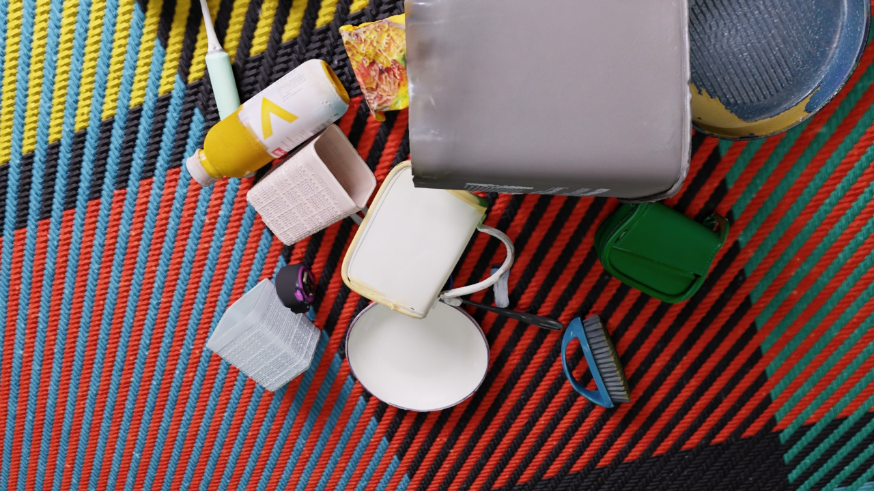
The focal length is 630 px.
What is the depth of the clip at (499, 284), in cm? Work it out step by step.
Opposite edges: (500, 264), (498, 307)
Physical size parallel to the image plane ≈ 5.4 cm
Apparent size = sqrt((500 - 498)^2 + (307 - 264)^2) = 43 px
Distance from the camera = focal length * physical size / apparent size = 630 * 5.4 / 43 = 79.1 cm
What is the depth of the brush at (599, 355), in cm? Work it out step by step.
Opposite edges: (576, 317), (608, 408)
Physical size parallel to the image plane ≈ 12.6 cm
Apparent size = sqrt((608 - 576)^2 + (408 - 317)^2) = 96 px
Distance from the camera = focal length * physical size / apparent size = 630 * 12.6 / 96 = 82.7 cm
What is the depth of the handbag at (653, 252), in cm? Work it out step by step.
Opposite edges: (594, 236), (727, 236)
Physical size parallel to the image plane ≈ 15.4 cm
Apparent size = 727 - 594 = 133 px
Distance from the camera = focal length * physical size / apparent size = 630 * 15.4 / 133 = 72.9 cm
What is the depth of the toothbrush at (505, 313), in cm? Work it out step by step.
Opposite edges: (461, 302), (562, 327)
Physical size parallel to the image plane ≈ 13.2 cm
Apparent size = sqrt((562 - 461)^2 + (327 - 302)^2) = 104 px
Distance from the camera = focal length * physical size / apparent size = 630 * 13.2 / 104 = 80.0 cm
